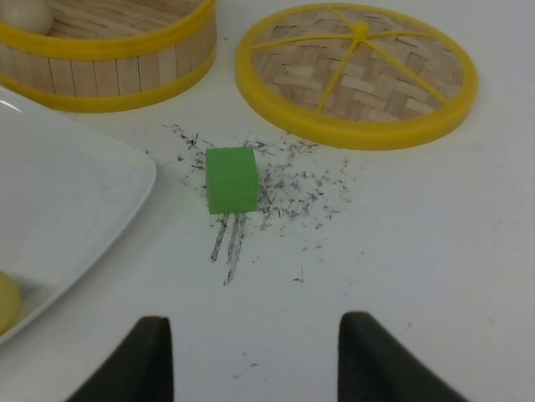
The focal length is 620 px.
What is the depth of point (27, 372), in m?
0.356
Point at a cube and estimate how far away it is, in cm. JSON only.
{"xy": [232, 171], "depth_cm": 43.8}
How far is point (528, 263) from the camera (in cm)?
43.2
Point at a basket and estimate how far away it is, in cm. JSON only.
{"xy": [124, 52], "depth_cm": 50.3}
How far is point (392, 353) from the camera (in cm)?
9.8
